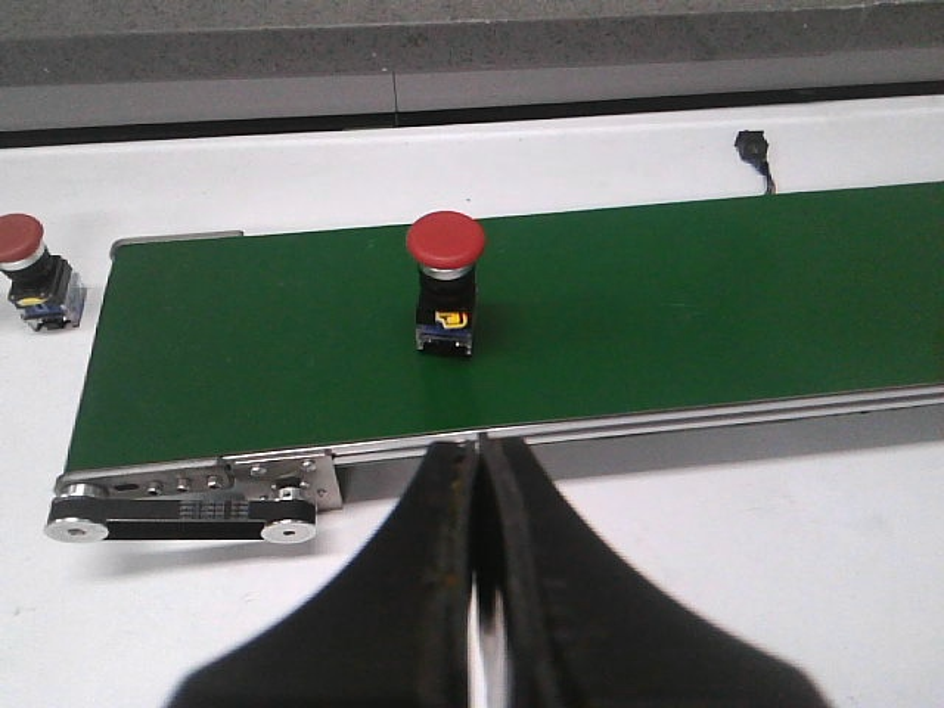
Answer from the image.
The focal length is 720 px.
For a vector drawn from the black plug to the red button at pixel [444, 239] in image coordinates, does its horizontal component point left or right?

left

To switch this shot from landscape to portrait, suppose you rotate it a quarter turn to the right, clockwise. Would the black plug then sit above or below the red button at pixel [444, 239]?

below

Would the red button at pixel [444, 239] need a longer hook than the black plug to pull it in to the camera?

no

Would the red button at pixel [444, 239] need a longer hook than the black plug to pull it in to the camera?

no

